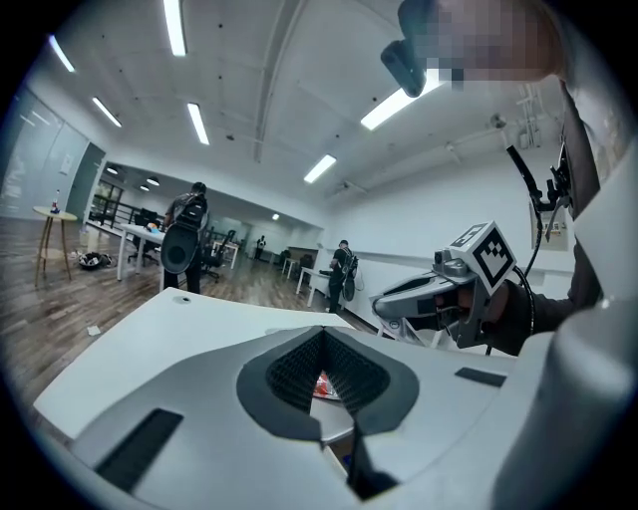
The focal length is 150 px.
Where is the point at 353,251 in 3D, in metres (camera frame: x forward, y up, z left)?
(3.566, -0.006, -0.756)

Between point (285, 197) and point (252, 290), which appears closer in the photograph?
point (252, 290)

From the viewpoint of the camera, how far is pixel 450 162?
1820 millimetres

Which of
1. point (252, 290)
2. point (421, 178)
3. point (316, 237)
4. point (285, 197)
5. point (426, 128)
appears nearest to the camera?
point (426, 128)

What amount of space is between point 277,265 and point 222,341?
558.3 centimetres

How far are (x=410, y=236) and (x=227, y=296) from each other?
3.23 m

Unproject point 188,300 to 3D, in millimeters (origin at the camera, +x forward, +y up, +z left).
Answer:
(416, -174, 469)

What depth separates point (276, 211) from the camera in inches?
167.48

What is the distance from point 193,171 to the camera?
3057mm

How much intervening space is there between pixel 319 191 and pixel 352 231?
6.267ft

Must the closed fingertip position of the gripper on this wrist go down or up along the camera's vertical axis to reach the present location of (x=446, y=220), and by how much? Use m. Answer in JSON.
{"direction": "up", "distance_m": 0.503}

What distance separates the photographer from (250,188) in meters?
3.85

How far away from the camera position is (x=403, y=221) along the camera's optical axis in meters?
2.52

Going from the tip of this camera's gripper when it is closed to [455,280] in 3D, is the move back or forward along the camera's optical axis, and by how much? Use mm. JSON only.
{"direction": "forward", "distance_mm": 30}

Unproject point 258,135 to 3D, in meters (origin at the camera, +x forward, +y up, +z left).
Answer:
(2.738, 2.581, 1.409)

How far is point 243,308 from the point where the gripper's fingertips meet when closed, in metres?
0.56

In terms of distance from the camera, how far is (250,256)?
17.181ft

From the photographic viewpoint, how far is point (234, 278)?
10.938 ft

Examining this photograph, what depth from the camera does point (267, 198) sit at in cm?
409.2

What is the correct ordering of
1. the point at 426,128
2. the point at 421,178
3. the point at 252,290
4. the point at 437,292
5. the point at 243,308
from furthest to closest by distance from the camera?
1. the point at 252,290
2. the point at 421,178
3. the point at 426,128
4. the point at 243,308
5. the point at 437,292

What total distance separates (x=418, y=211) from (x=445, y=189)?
0.57 m

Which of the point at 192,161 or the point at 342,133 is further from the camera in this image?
the point at 192,161

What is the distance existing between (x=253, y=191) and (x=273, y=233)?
1.90 m

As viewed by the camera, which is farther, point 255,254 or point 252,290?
point 255,254

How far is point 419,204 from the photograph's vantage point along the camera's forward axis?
7.484ft

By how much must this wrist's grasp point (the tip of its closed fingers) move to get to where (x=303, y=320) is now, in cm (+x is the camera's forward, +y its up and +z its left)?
(50.1, -24.4, 8.7)

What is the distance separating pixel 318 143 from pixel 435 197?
2.49 meters
